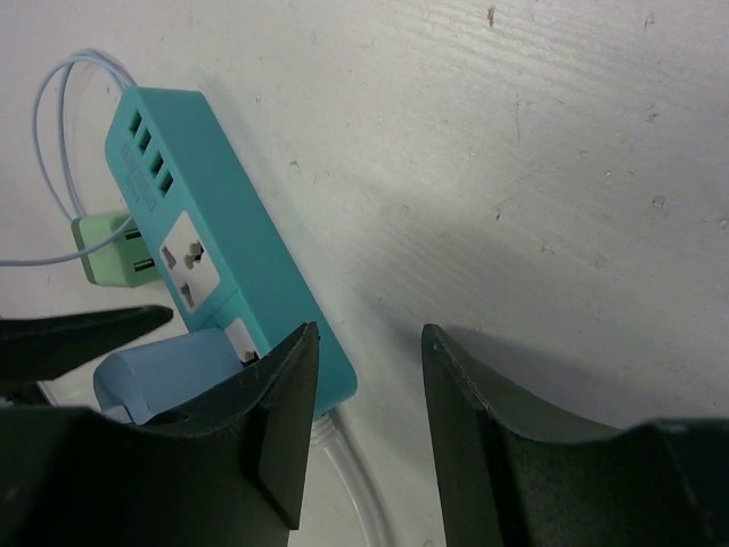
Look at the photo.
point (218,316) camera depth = 0.180 meters
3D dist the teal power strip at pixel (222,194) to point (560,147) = 0.129 meters
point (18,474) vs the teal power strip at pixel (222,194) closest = point (18,474)
